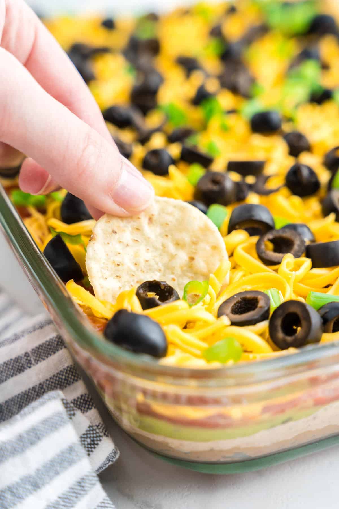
sensor-to-round tortilla chip at column 153, row 249 distance (inches) = 12.4
longest side of the round tortilla chip at column 153, row 249 (inches) = 2.0
max dimension of the whole black olive at column 136, row 333 (inches) = 0.8
depth of the whole black olive at column 136, row 333 (inches) = 10.2
